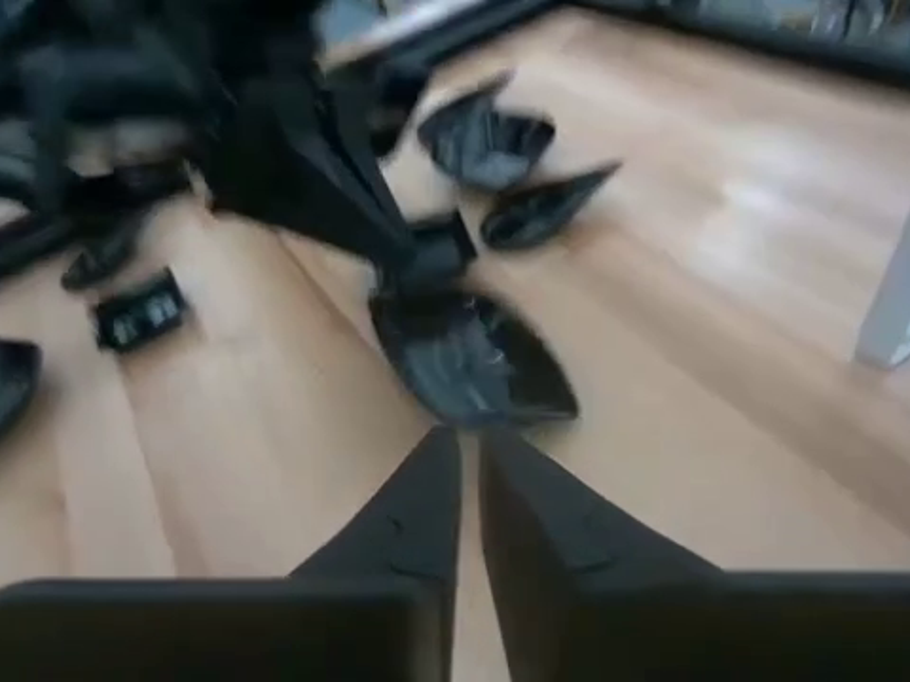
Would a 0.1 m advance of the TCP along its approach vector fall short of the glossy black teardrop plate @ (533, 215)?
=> Yes
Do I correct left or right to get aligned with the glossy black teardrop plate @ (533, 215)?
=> right
